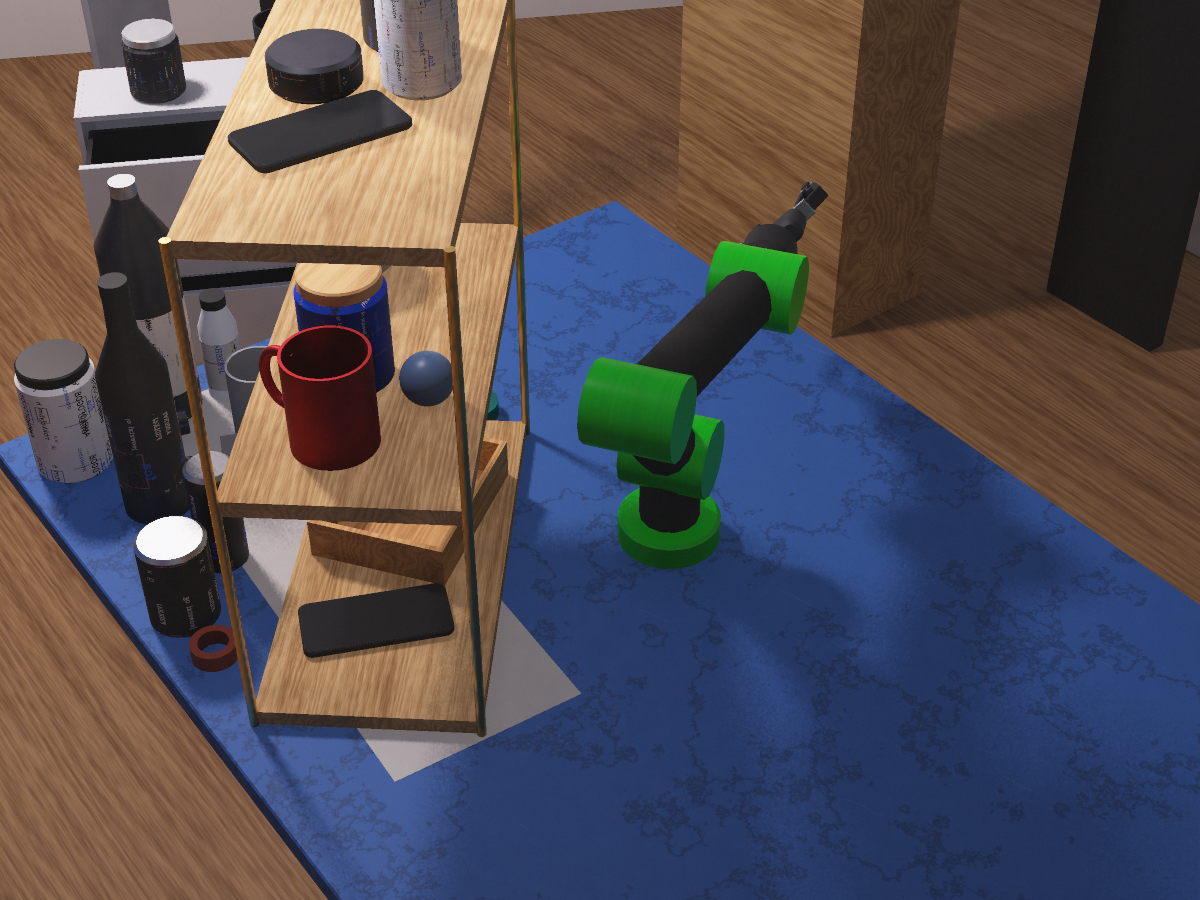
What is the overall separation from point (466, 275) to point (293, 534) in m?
0.36

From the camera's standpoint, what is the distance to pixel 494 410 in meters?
2.11

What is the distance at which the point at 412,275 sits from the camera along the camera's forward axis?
6.043 feet

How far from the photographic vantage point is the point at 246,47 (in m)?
4.52

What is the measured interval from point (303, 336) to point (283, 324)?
7.51 inches

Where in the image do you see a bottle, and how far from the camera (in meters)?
(216, 340), 2.094 meters

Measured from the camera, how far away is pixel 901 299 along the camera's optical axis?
361.1cm

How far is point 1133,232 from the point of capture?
3400 millimetres

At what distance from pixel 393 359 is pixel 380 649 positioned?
1.018 ft

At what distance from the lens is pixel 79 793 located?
2639 millimetres

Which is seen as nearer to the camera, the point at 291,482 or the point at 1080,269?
the point at 291,482

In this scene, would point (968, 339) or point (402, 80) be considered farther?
point (968, 339)

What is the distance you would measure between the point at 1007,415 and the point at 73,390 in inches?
76.02

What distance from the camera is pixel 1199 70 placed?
10.271 feet

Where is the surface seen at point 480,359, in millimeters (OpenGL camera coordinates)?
(-116, 88, -1728)

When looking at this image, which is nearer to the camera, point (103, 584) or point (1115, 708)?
point (1115, 708)

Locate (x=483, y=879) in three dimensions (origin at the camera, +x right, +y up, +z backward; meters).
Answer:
(-0.105, -0.388, -1.602)

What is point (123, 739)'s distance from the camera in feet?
8.93

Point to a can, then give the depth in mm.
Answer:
(177,576), 1781 mm
